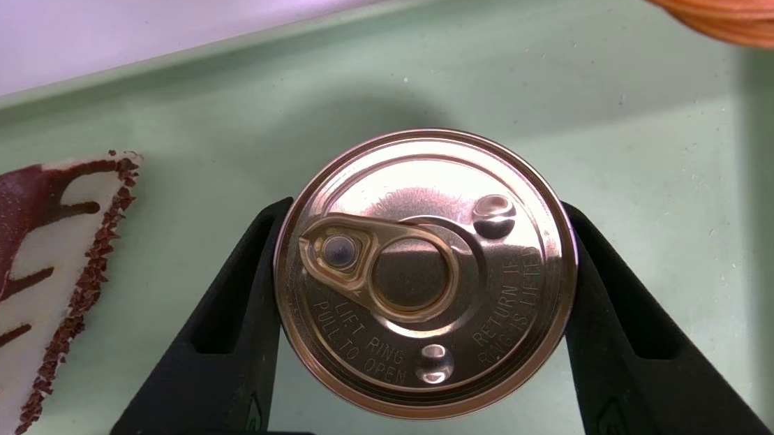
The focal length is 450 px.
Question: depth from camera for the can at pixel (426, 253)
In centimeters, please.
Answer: 9 cm

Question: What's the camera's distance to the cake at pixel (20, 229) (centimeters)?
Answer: 9 cm

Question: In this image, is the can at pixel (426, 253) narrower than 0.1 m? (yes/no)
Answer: yes

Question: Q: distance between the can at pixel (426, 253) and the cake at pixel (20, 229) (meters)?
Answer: 0.08 m

